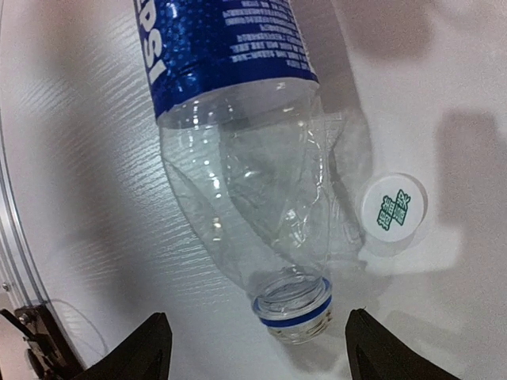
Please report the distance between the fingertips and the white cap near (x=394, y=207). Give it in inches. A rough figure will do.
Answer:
Approx. 3 in.
